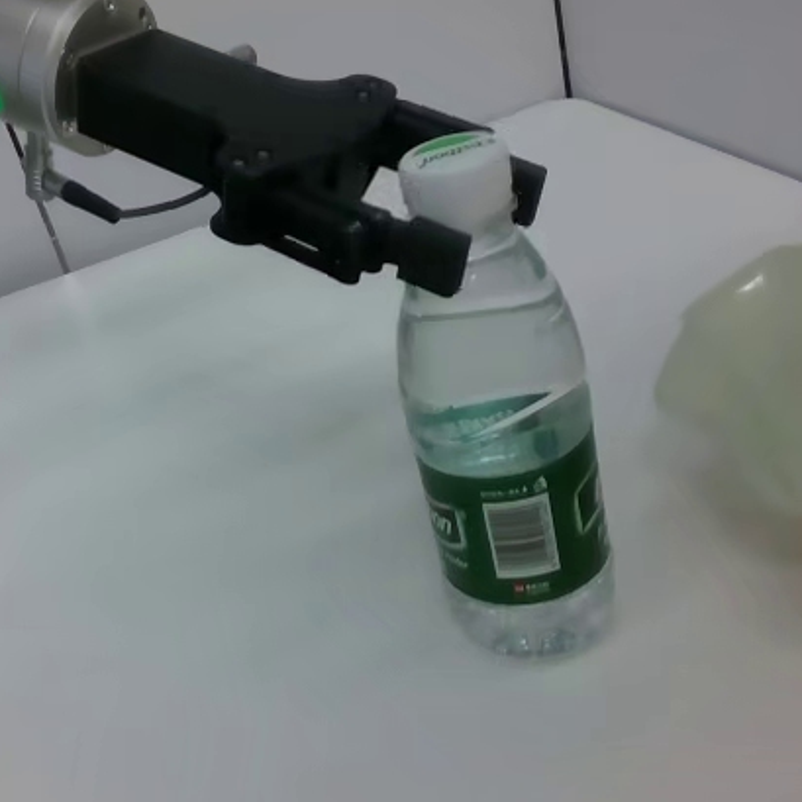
Prompt: Compared to 130 millimeters, is the bottle wider? Reply YES or NO.
Response: NO.

Prompt: What length does the bottle have? Measure in mm. Just the number.
Response: 178

Prompt: Work out how far the bottle is from the camera's viewpoint. Measure in mm. Just the number.
Response: 374

